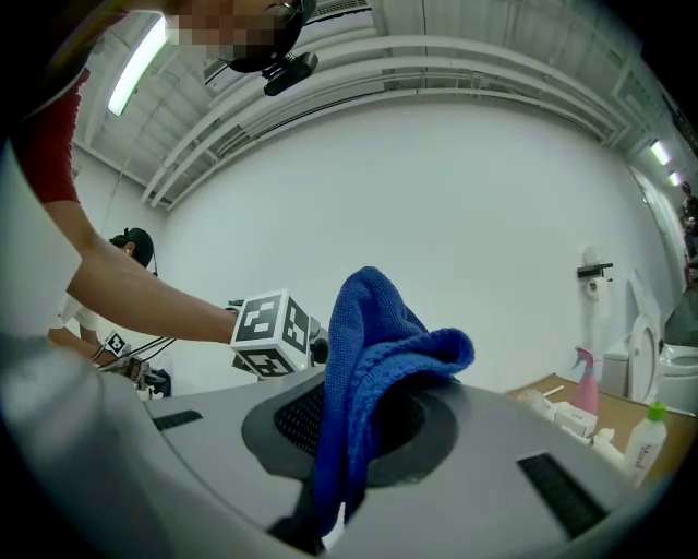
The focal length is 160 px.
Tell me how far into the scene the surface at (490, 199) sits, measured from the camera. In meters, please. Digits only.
0.620
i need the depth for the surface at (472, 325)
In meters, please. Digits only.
0.545
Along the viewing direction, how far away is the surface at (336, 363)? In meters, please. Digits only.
0.076
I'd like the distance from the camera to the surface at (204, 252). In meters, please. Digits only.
1.072
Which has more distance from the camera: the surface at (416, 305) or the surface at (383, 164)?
surface at (383, 164)
